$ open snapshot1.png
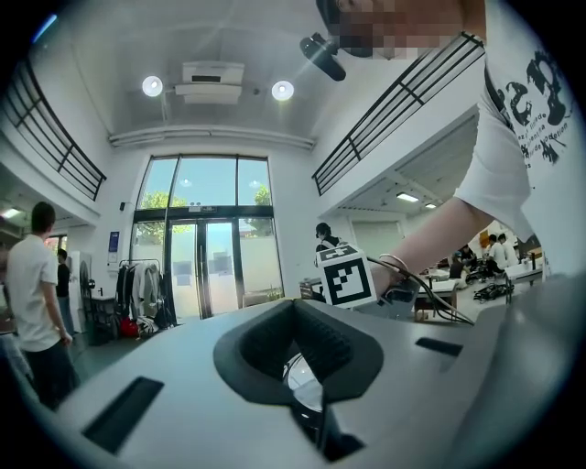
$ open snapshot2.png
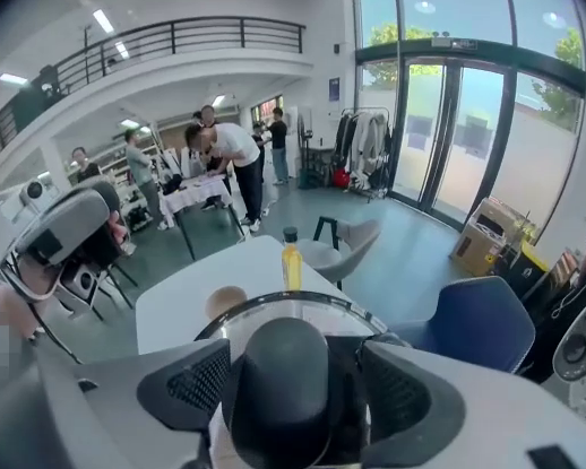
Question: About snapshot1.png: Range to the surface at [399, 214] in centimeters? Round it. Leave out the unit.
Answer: 530

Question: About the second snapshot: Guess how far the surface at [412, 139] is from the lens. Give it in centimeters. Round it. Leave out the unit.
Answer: 264

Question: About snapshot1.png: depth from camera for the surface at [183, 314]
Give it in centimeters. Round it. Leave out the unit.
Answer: 252

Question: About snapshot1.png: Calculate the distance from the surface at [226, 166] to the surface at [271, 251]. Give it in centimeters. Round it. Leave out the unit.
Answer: 296

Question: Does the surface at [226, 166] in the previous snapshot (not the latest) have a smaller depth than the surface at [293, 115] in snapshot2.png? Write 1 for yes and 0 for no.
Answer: 1

